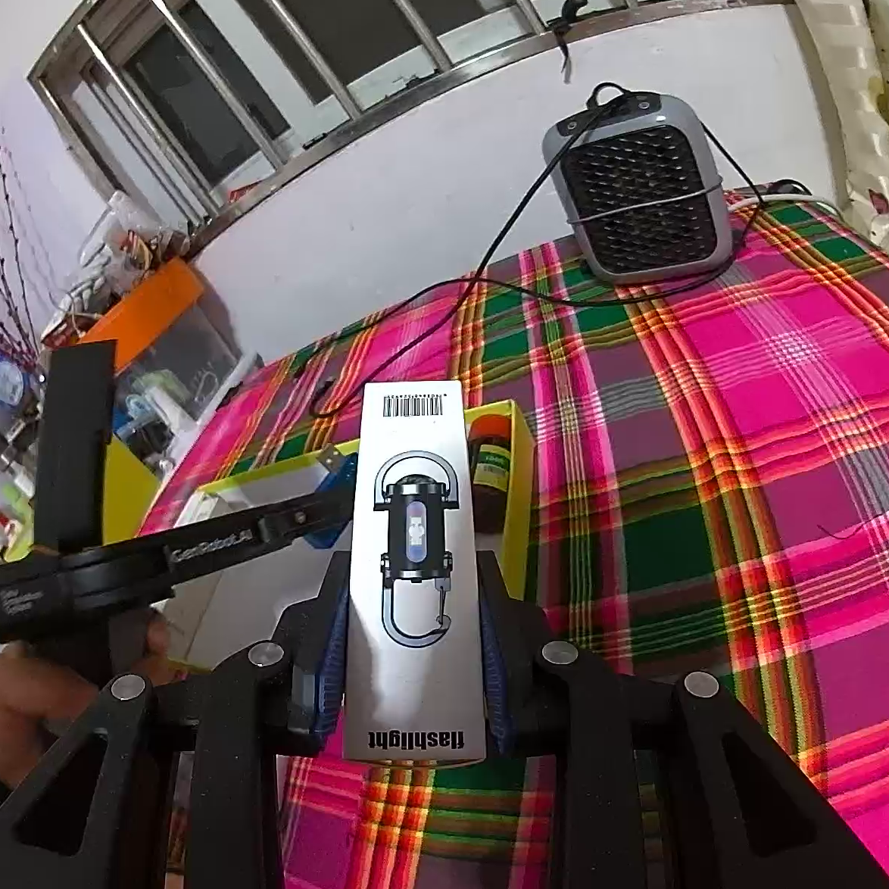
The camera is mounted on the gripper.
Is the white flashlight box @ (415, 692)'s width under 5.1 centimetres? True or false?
true
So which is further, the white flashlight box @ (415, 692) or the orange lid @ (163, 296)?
The orange lid lies farther out.
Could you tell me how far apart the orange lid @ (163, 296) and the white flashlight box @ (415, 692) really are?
Best guess: 676 millimetres.
